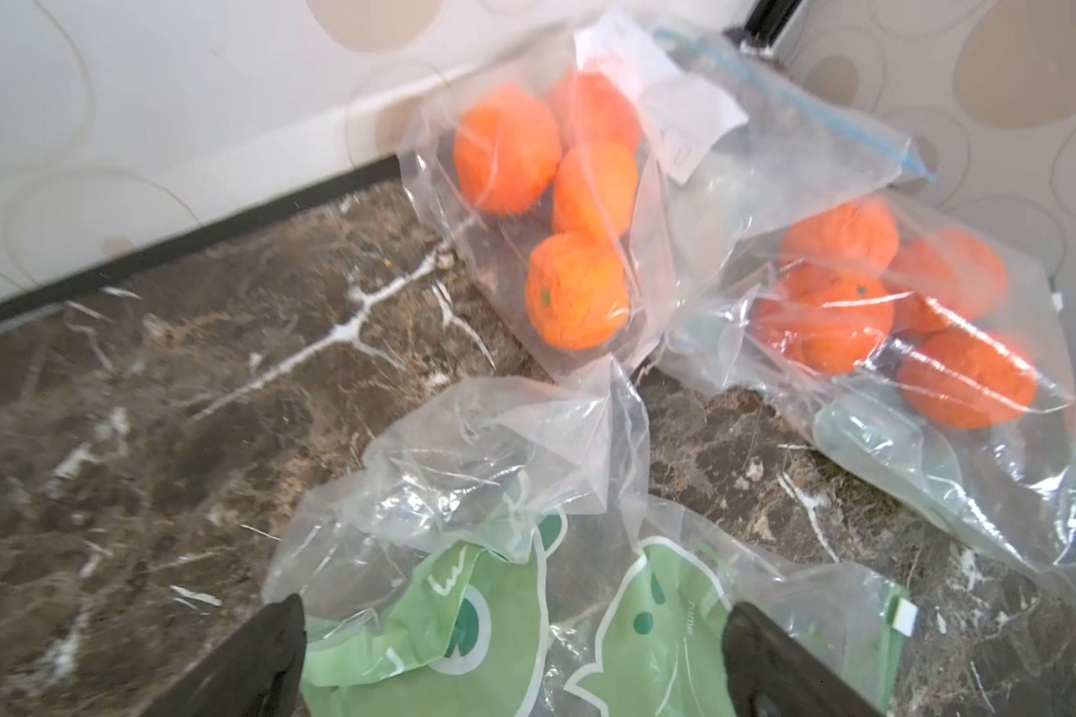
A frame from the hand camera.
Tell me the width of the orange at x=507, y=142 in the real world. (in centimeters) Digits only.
6.8
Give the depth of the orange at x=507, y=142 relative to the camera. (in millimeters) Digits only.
265
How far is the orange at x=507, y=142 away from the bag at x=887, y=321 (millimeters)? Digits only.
259
